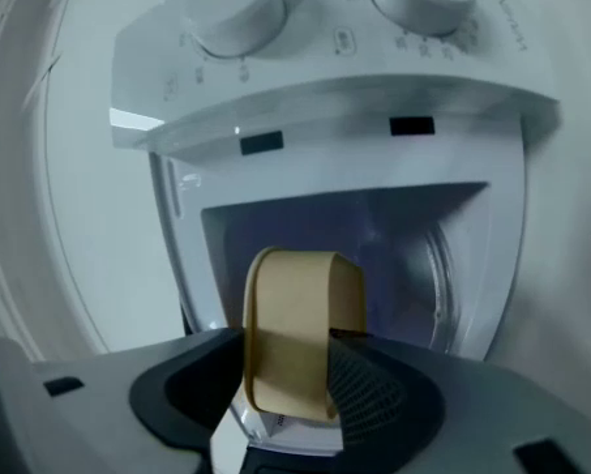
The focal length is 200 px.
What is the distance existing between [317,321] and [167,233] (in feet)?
0.368

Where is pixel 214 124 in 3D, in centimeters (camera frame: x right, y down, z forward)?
(-3.9, -5.6, 8.4)

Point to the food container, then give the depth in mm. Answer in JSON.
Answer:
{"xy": [290, 331], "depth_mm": 94}

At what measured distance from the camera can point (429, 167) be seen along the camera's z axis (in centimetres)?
9.1

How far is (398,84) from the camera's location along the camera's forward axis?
6.8 cm

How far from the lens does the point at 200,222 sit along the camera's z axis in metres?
0.120

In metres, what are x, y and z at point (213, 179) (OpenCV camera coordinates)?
(-0.050, -0.035, 0.111)

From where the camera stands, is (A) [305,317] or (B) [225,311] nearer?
(A) [305,317]

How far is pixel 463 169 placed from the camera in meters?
0.089

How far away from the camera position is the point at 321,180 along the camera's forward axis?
102 mm

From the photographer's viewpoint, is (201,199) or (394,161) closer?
(394,161)

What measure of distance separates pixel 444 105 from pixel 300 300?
0.414 ft

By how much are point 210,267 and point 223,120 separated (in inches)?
3.64

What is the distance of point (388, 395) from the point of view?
0.052 metres

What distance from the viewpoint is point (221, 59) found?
0.202 ft

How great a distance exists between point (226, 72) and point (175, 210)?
0.093 metres

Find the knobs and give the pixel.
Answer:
(234, 5)

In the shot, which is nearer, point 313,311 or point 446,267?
point 313,311

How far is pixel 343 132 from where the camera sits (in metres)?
0.093
